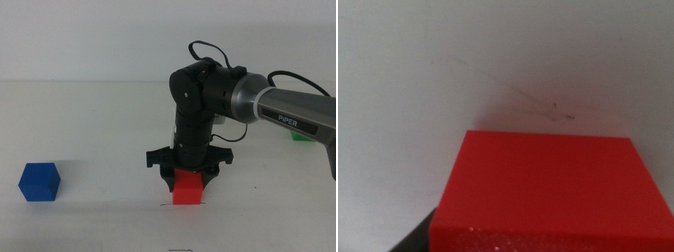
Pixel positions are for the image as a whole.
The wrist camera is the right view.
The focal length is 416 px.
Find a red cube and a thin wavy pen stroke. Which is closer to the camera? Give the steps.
Red cube: pixel (556, 210), depth ≈ 8.4 cm
Thin wavy pen stroke: pixel (544, 111), depth ≈ 11.5 cm
Comparison: 8.4 < 11.5
Answer: red cube
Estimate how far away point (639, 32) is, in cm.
10.4
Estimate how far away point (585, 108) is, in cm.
11.4
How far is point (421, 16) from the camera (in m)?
0.107
